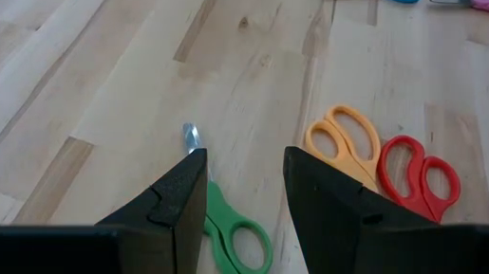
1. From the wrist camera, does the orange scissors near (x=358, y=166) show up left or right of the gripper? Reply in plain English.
Aligning the TCP with the orange scissors near (x=358, y=166) requires a shift to the right.
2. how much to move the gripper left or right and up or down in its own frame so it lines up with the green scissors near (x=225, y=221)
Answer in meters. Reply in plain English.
The in-plane displacement from the gripper axis to the green scissors near (x=225, y=221) amounts to 0.006 meters left and 0.084 meters down.
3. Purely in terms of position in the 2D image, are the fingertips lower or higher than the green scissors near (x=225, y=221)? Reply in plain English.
In the 2D image, the fingertips appear higher than the green scissors near (x=225, y=221).
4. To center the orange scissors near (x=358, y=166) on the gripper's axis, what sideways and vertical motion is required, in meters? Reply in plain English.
Aligning the claw with the orange scissors near (x=358, y=166) in the gripper frame takes 0.092 meters right and 0.062 meters down.
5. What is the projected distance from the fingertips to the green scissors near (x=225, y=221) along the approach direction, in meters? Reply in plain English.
Counting only the direction the gripper points, the green scissors near (x=225, y=221) is ahead of the jaw tips by 0.066 meters.
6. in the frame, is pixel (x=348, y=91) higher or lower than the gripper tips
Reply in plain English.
In the frame, pixel (x=348, y=91) appears higher than the gripper tips.
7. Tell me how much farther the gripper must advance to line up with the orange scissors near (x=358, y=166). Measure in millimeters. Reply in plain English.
The forward distance from the fingertips along the approach axis to the orange scissors near (x=358, y=166) is 99 millimeters.
